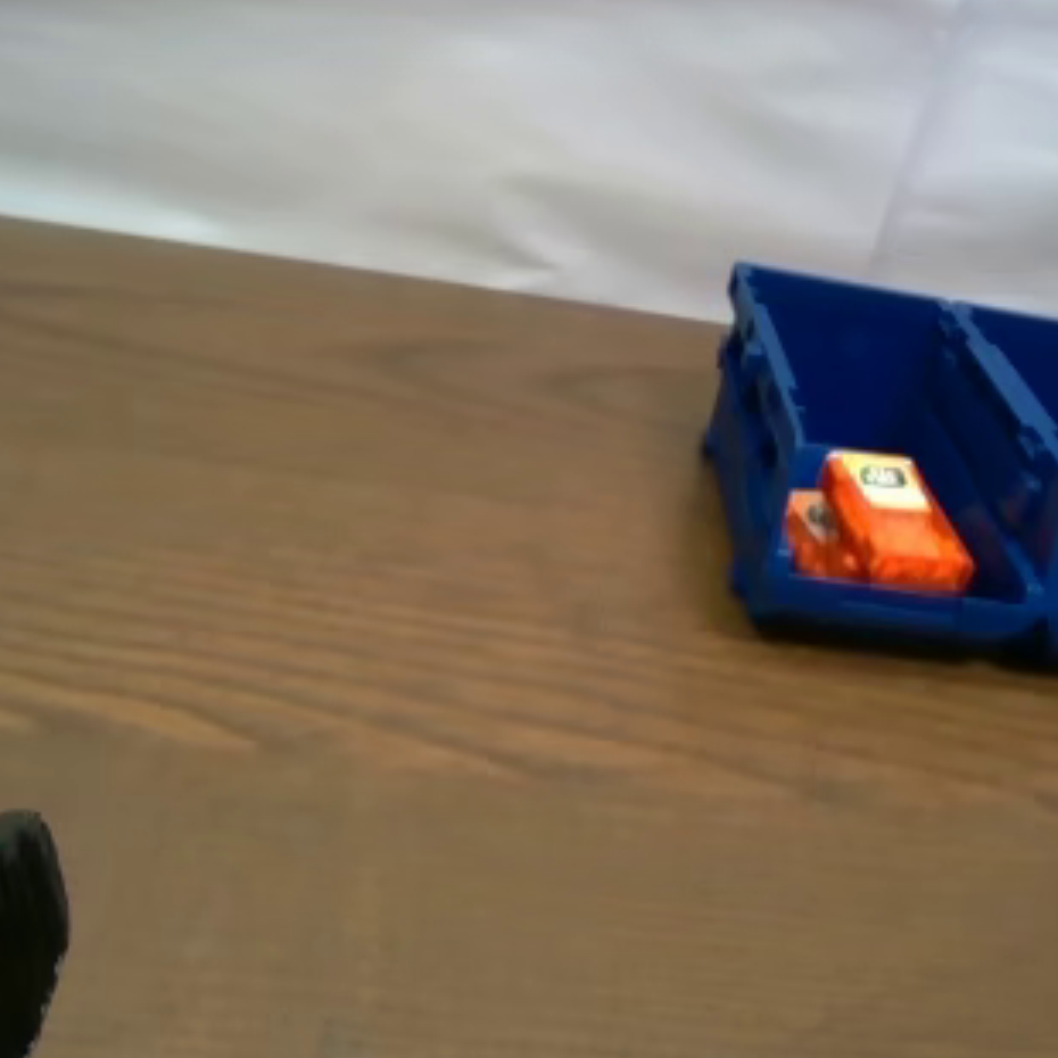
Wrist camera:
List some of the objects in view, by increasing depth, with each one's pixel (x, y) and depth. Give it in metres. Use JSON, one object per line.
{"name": "orange snack package", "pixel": [885, 513], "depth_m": 0.389}
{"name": "orange snack package", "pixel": [810, 527], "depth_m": 0.405}

